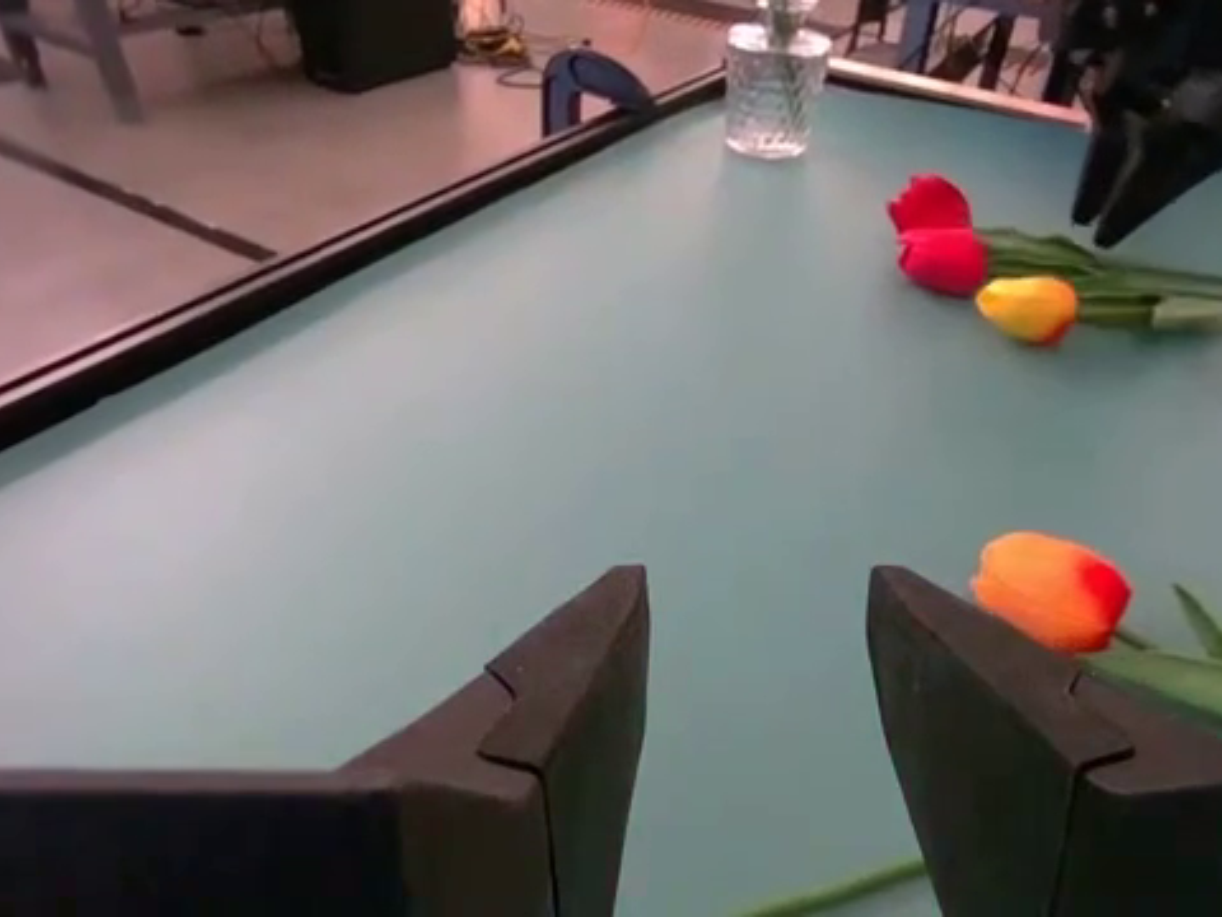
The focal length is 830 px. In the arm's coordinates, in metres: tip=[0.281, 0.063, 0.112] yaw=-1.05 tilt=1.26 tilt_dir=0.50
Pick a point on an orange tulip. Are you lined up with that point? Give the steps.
Orange tulip: pixel (1047, 584)
Where the gripper would land if lowered vertically: below the picture
Offset right in the picture ≈ 0.103 m
Offset up in the picture ≈ 0.099 m
Picture right, in the arm's axes = (cos(yaw), sin(yaw)) = (cos(-1.05), sin(-1.05)) = (0.498, -0.867)
Picture up, in the arm's axes = (-sin(yaw), cos(yaw)) = (0.867, 0.498)
Move = offset right · picture right + offset up · picture up = 0.103 · (0.498, -0.867) + 0.099 · (0.867, 0.498) = (0.137, -0.040) m
New position = tip + move = (0.281, 0.063) + (0.137, -0.040) = (0.418, 0.023) m
Length of the move = √(0.137² + (-0.040)²) = 0.143 m
Lined up (within 0.02 m)? 0.143 ≥ 0.02, so no
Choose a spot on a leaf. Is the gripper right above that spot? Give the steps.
Leaf: pixel (1205, 686)
Where the gripper would land if lowered vertically: below the picture
Offset right in the picture ≈ 0.156 m
Offset up in the picture ≈ 0.082 m
Picture right, in the arm's axes = (cos(yaw), sin(yaw)) = (cos(-1.05), sin(-1.05)) = (0.498, -0.867)
Picture up, in the arm's axes = (-sin(yaw), cos(yaw)) = (0.867, 0.498)
Move = offset right · picture right + offset up · picture up = 0.156 · (0.498, -0.867) + 0.082 · (0.867, 0.498) = (0.149, -0.094) m
New position = tip + move = (0.281, 0.063) + (0.149, -0.094) = (0.430, -0.031) m
Length of the move = √(0.149² + (-0.094)²) = 0.176 m
Lined up (within 0.02 m)? 0.176 ≥ 0.02, so no
